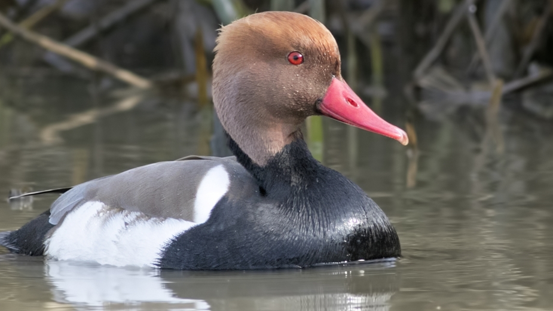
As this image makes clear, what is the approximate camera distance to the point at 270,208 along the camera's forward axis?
10.4 meters

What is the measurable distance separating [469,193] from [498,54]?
5937 millimetres

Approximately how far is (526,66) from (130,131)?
283 centimetres

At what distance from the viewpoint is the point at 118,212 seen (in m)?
10.7

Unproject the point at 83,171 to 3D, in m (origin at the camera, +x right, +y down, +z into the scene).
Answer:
(-0.87, 0.07, 14.39)

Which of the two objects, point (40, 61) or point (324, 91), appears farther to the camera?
point (40, 61)

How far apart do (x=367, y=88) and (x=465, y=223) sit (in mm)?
8319

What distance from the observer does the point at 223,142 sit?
15187mm

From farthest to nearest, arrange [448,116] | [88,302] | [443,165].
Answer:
[448,116] > [443,165] > [88,302]

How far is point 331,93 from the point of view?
10856 mm

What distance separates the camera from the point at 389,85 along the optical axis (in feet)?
67.1

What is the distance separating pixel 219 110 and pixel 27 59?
524 inches

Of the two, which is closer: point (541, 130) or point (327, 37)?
point (327, 37)

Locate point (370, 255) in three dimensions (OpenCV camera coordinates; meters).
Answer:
(0.31, 0.33, 10.40)

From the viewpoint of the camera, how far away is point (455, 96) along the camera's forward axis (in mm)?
19013

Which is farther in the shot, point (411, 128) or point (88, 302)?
point (411, 128)

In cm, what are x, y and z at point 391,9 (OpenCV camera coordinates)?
(87, -111, 2405)

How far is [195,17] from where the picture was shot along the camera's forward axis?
19.2 meters

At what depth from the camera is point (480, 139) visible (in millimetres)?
16376

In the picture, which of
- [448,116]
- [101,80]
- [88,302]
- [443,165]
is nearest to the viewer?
[88,302]

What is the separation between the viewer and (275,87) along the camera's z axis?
1079cm

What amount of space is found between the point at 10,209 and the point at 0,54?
11.9m

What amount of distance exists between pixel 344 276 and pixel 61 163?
5.01 metres
